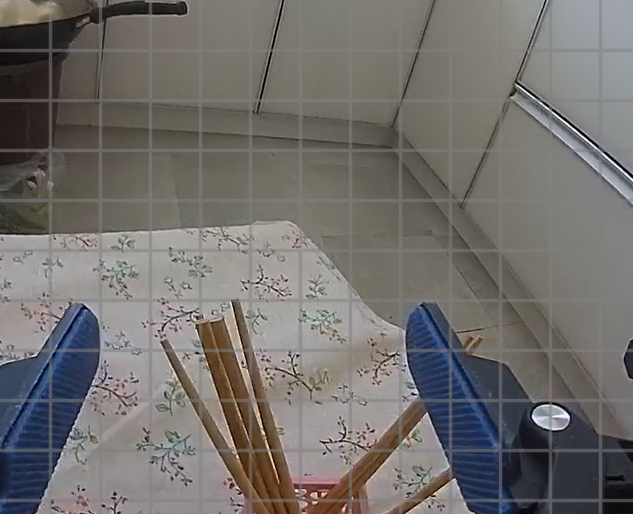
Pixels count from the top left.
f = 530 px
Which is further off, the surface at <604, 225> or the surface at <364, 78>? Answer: The surface at <364, 78>
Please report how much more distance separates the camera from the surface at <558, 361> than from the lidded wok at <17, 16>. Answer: 27.8 cm
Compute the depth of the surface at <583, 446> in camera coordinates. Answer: 8.1 cm
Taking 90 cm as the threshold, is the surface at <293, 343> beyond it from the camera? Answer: No
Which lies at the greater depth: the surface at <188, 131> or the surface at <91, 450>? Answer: The surface at <188, 131>
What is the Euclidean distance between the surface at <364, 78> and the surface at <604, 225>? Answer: 76.2 cm
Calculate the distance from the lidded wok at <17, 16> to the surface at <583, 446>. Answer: 91.7 cm
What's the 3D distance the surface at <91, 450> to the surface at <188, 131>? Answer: 105.7 cm
